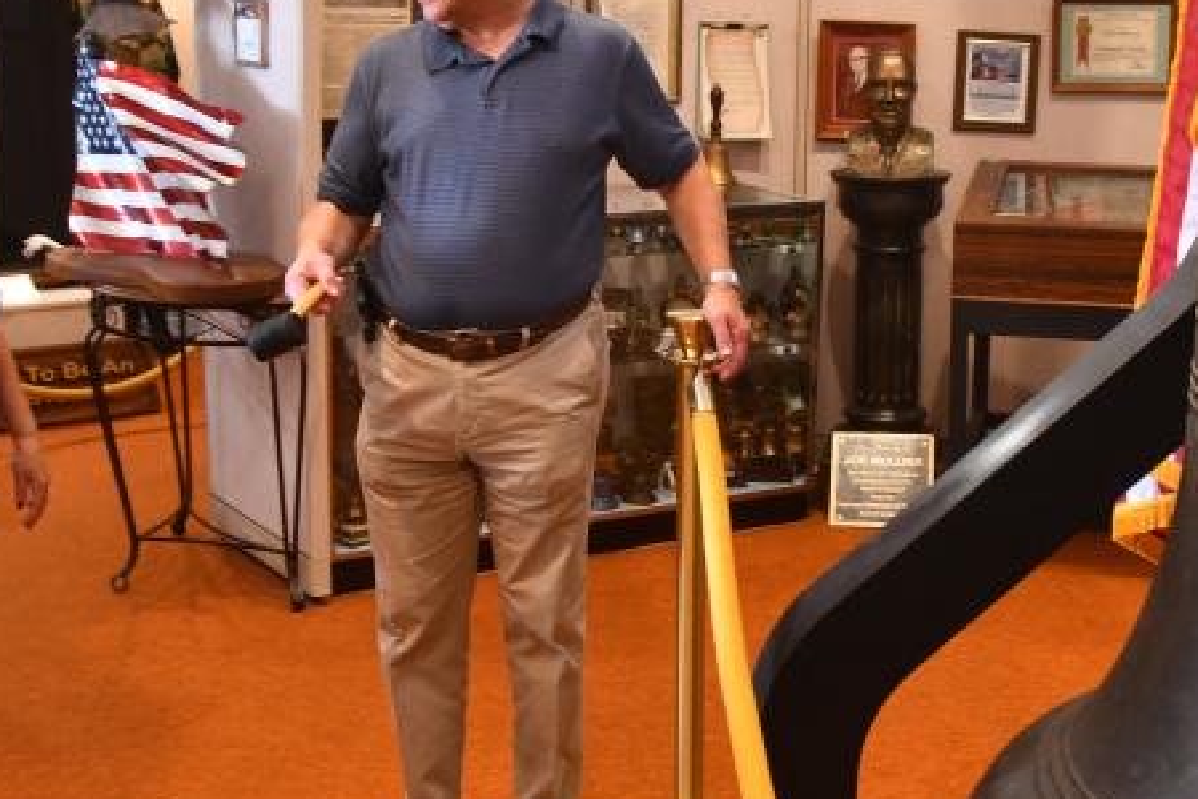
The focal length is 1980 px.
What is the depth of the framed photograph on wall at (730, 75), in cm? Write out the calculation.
Opposite edges: (733, 22), (735, 142)
Actual span ≈ 38.6 cm
Apparent span = √((735 − 733)² + (142 − 22)²) = 120 px
Depth = focal length × actual span ÷ apparent span = 1980 × 38.6 ÷ 120 = 636.9 cm
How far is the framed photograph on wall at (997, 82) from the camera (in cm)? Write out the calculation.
Opposite edges: (995, 32), (995, 133)
Actual span ≈ 33.7 cm
Apparent span = 133 − 32 = 101 px
Depth = focal length × actual span ÷ apparent span = 1980 × 33.7 ÷ 101 = 660.7 cm
